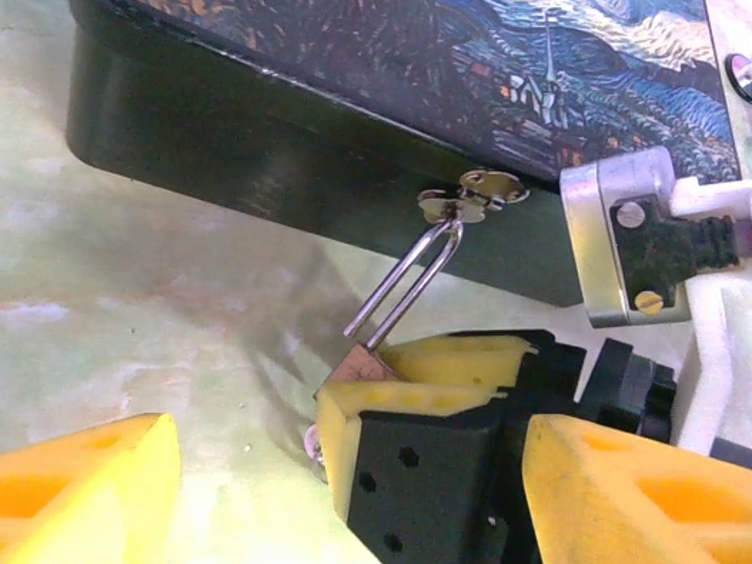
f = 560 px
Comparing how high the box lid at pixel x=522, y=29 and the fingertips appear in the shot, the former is higher.
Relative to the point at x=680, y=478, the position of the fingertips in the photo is higher.
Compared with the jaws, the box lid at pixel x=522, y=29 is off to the right.
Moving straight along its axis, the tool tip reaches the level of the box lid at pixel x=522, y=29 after 0.128 m.
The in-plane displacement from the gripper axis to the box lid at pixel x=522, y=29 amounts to 0.056 m right and 0.041 m up.
